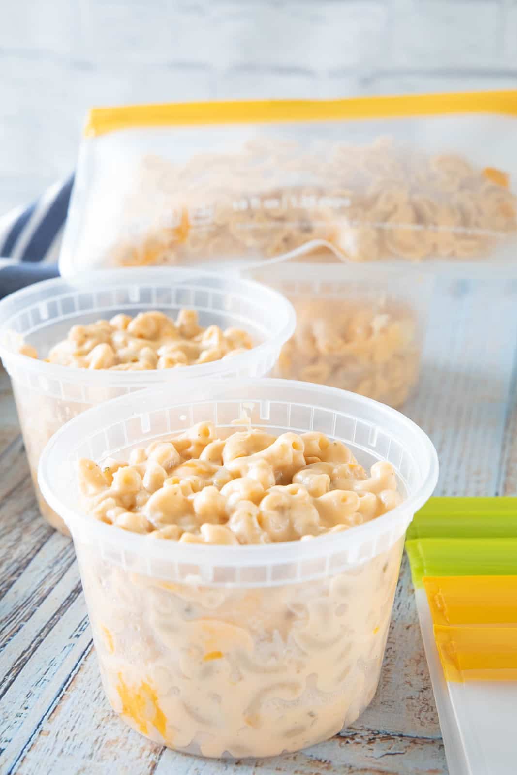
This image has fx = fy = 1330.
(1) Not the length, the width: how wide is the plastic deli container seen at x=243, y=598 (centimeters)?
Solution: 11
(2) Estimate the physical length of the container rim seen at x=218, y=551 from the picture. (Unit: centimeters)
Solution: 12
